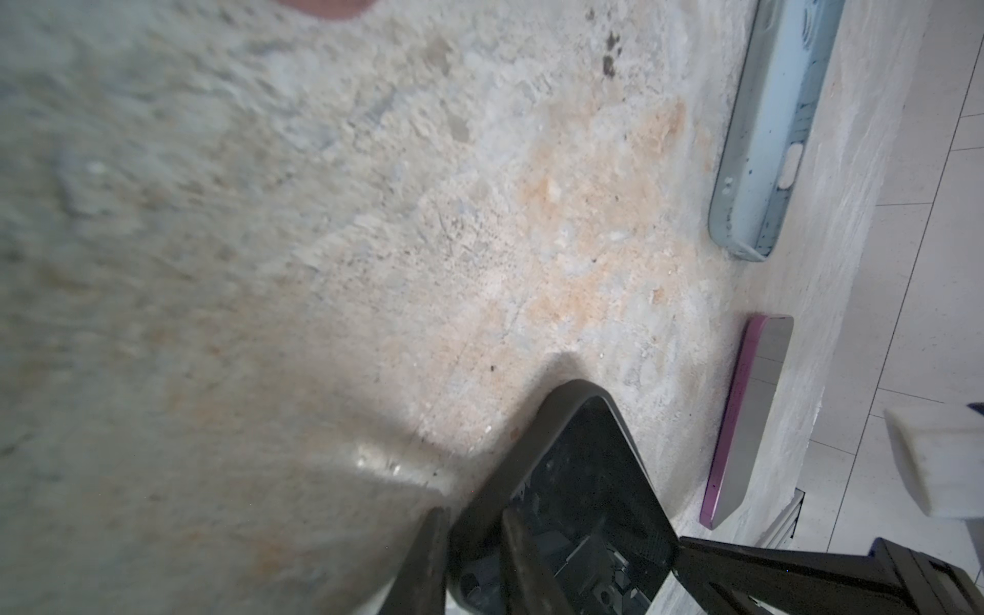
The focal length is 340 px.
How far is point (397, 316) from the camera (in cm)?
7.8
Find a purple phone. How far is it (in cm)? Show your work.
Pixel: (750, 415)
Edge pixels: (713, 530), (772, 315)
Apparent span = √((772 − 713)² + (530 − 315)²) = 223 px
Actual span ≈ 14.9 cm
Distance from the camera = focal length × actual span / apparent span = 340 × 14.9 / 223 = 22.7 cm
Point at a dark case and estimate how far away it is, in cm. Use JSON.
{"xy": [516, 455], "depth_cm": 10.3}
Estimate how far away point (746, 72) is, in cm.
15.3
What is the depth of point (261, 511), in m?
0.068
